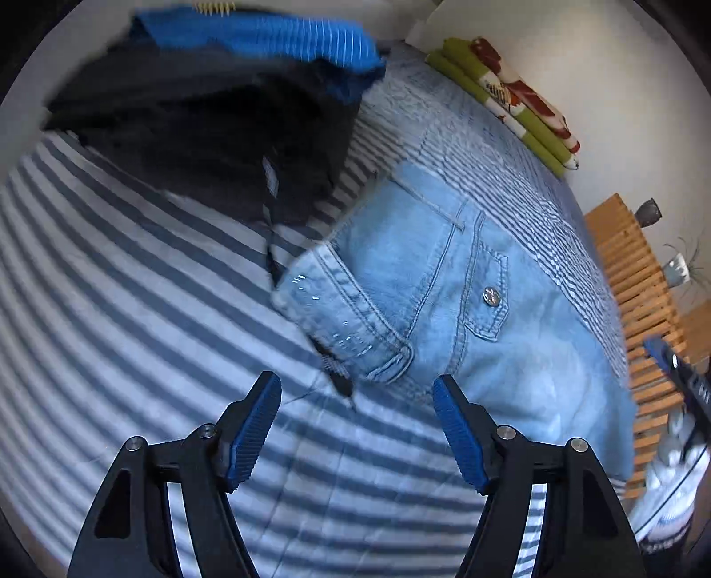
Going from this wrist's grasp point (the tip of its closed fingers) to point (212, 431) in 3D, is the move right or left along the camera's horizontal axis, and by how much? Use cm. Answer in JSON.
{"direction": "left", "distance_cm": 4.4}

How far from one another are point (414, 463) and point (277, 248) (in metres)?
0.220

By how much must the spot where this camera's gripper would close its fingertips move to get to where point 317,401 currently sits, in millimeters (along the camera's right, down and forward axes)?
(-29, 38, 62)

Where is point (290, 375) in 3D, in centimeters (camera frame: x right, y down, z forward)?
(-4.9, 5.4, 19.4)

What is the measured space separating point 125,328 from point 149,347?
2.6cm

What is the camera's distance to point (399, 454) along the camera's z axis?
0.198m

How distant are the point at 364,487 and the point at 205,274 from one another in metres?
0.209

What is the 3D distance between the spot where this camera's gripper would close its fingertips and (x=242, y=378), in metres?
0.097

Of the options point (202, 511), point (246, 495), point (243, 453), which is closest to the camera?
point (202, 511)

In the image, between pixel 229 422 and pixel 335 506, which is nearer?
pixel 229 422

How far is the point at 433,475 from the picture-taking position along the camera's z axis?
0.199 meters

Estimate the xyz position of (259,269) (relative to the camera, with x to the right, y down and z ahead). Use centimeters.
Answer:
(-8.1, -2.8, 21.8)

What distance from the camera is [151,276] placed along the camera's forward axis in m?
0.174

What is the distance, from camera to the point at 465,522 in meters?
0.188

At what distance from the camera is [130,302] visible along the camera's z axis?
0.521 ft

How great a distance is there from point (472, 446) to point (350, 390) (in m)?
0.144

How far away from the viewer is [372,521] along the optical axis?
165mm

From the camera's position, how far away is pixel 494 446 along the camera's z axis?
0.217 feet

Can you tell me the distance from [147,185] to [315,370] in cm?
24.4

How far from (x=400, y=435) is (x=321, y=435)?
0.222ft

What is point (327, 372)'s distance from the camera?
206 millimetres

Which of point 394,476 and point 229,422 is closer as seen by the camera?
point 229,422

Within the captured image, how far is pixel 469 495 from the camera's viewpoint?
20.3 cm

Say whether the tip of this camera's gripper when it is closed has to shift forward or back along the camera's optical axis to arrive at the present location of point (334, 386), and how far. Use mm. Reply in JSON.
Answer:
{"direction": "forward", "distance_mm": 72}

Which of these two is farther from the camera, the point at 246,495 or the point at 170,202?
the point at 170,202

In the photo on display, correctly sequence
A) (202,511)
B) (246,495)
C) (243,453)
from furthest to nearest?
(246,495)
(243,453)
(202,511)

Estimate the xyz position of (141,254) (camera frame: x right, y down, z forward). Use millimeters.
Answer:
(-179, -40, 175)
